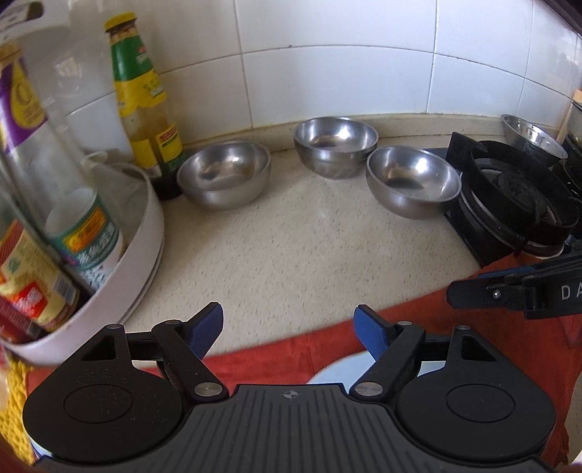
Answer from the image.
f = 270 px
camera proximity the green-labelled bottle located at (146,106) vs the black gas burner located at (517,204) - The black gas burner
estimated depth of the surface at (84,119) - 29.8 cm
the surface at (404,319) ↔ the green-labelled bottle located at (146,106) distance - 35.2 cm
nearer to lens (the white round rack located at (120,277) / the surface at (175,309)) - The white round rack located at (120,277)
the white plate located at (338,373) z-depth - 17.7 cm
farther from lens, the surface at (370,324) or the surface at (339,252) - The surface at (339,252)
depth at the surface at (404,319) - 21.4 cm
distance camera to the surface at (303,118) - 40.0 cm
